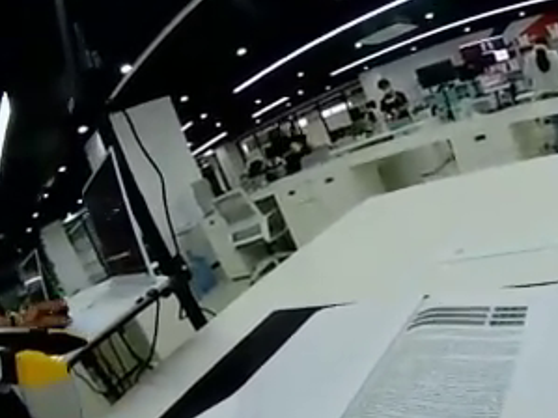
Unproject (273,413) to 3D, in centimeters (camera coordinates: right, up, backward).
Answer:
(-1.2, -20.1, -35.7)

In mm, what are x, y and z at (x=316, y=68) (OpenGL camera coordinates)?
(493, 2234, -5950)

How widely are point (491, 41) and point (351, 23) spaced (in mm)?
1859

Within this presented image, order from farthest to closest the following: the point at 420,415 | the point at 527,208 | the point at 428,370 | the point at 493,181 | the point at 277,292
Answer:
the point at 493,181
the point at 277,292
the point at 527,208
the point at 428,370
the point at 420,415

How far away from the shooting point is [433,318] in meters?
0.385

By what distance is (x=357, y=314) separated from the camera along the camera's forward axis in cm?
49.1

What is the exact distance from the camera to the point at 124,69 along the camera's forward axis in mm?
3985

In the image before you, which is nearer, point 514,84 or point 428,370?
point 428,370

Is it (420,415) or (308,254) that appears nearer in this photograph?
(420,415)

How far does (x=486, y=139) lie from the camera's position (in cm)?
212.4

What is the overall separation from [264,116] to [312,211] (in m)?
3.473

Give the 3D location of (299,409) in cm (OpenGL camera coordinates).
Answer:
(1.4, -19.0, -34.2)

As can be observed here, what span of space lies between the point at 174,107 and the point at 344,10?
268.4 cm

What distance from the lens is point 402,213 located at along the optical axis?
91.4 centimetres

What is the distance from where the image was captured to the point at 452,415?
0.239 meters

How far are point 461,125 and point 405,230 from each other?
6.077 feet

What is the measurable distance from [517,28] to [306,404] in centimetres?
728.8

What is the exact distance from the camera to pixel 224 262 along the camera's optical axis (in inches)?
152.05

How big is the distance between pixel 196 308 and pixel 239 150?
5.352m

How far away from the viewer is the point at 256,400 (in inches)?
15.68

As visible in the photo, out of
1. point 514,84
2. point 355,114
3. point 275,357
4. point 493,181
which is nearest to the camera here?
point 275,357

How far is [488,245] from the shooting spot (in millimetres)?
520

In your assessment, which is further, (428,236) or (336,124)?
(336,124)
